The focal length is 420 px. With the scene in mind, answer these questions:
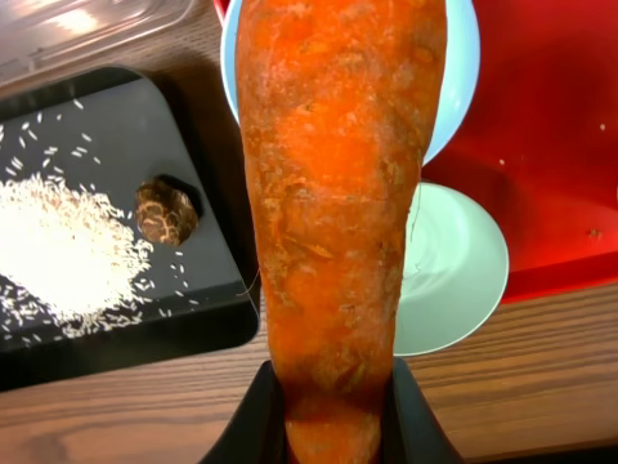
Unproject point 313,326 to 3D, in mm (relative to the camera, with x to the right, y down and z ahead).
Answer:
(1, 16, 73)

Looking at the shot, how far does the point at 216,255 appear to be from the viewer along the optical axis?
301 mm

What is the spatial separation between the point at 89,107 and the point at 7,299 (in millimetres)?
179

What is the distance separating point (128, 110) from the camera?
0.850 feet

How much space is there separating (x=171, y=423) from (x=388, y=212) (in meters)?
0.39

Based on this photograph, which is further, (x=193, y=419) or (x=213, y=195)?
(x=193, y=419)

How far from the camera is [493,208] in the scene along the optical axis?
265mm

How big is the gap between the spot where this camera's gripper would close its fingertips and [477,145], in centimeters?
20.0

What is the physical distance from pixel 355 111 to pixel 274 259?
29 mm

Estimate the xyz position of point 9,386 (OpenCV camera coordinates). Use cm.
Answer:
(-22.6, 11.6, 32.9)

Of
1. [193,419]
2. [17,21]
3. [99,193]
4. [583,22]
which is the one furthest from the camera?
[193,419]

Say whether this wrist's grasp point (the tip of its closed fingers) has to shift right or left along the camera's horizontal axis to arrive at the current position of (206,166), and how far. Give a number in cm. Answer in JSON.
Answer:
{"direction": "left", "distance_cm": 7.0}

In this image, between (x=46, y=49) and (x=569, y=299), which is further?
(x=569, y=299)

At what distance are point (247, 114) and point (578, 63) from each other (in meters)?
0.23

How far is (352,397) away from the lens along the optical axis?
76 millimetres

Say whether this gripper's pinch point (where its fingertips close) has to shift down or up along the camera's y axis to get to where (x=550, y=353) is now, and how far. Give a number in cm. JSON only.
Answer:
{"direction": "down", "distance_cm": 6.2}

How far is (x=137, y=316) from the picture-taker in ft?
1.09

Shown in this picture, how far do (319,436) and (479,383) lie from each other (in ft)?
0.99

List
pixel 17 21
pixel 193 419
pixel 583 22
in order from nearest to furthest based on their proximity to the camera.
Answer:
pixel 583 22, pixel 17 21, pixel 193 419

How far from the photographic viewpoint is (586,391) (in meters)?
0.33

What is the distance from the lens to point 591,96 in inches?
8.98

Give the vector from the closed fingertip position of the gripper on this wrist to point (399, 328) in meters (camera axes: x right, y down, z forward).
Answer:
(0.057, 0.032, 0.189)

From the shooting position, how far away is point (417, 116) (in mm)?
67

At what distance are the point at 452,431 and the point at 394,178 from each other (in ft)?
1.19

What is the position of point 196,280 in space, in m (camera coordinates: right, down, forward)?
(-0.082, 0.035, 0.312)

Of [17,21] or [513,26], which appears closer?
[513,26]

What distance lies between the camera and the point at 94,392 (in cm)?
38.0
